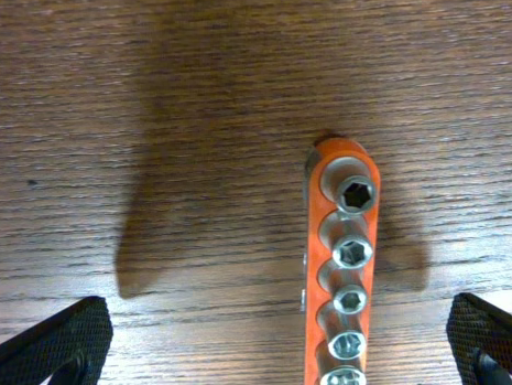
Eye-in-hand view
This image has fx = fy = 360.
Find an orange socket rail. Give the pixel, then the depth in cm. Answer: (314,252), 8.6cm
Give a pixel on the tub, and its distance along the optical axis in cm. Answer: Tub not visible
